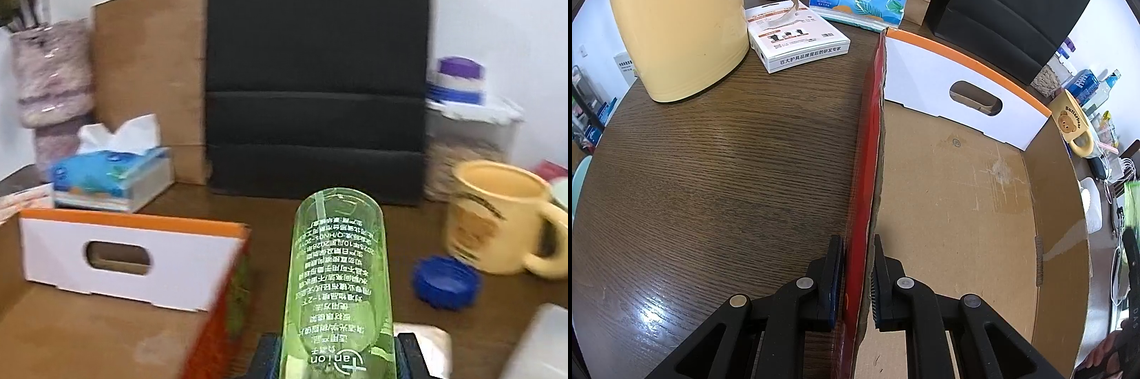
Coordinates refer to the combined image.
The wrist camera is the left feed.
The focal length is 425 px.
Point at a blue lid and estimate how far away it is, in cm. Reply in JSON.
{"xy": [445, 283], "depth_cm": 32.3}
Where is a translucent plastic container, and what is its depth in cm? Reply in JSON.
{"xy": [554, 374], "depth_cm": 20.7}
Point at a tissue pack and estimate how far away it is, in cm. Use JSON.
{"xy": [110, 170], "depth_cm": 43.0}
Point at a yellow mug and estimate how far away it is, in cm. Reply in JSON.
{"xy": [509, 216], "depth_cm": 34.0}
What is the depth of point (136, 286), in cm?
30.6
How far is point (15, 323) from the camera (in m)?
0.272
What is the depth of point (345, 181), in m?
0.481
